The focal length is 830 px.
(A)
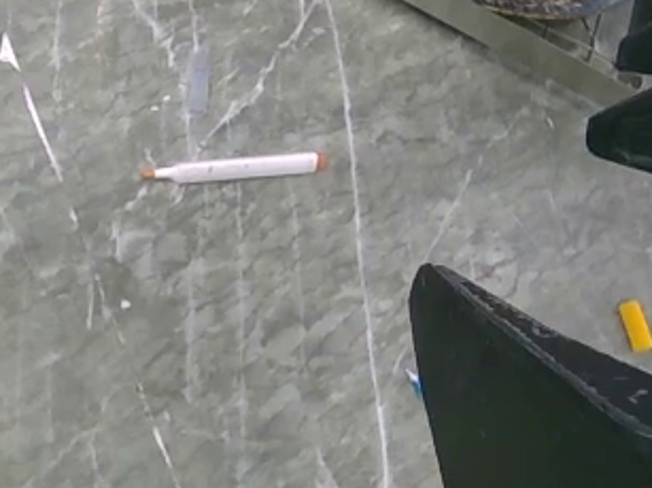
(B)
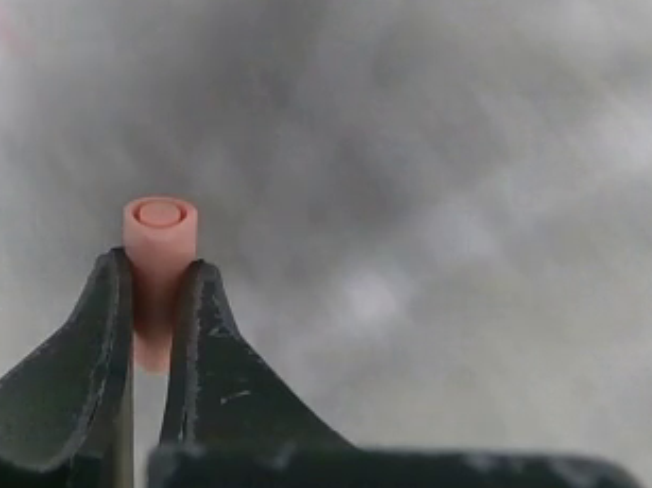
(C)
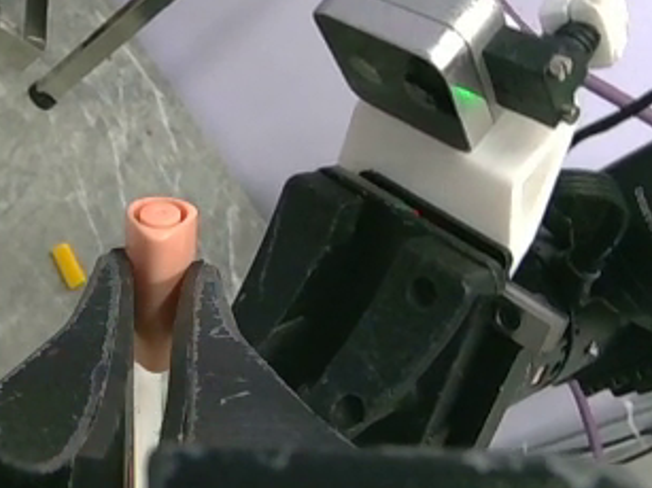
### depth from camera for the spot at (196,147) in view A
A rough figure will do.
48 cm

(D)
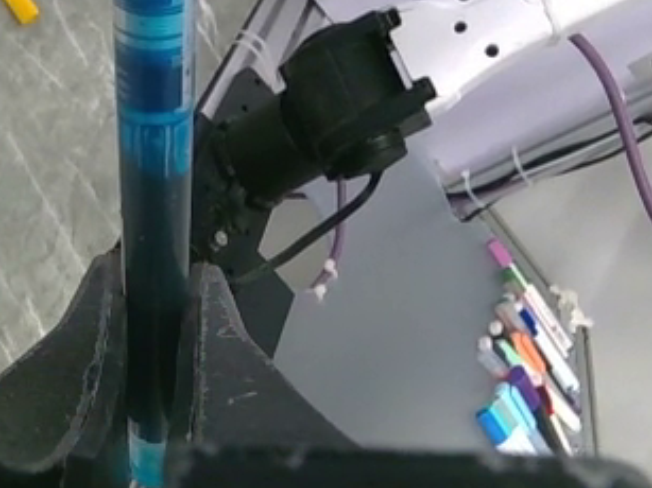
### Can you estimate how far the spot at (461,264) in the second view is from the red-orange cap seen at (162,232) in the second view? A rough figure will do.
7 cm

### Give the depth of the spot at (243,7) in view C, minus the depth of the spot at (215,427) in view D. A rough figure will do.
72 cm

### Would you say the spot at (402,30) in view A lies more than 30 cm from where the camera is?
Yes

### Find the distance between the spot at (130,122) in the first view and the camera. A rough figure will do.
47 cm

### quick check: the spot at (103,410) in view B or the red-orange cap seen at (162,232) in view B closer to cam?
The spot at (103,410) in view B

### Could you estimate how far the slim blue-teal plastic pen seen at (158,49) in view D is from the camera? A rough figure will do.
9 cm

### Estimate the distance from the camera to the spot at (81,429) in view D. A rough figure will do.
7 cm

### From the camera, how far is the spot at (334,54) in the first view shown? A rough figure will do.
54 cm

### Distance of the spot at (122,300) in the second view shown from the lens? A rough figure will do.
12 cm

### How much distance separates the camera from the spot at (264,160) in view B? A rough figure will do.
16 cm

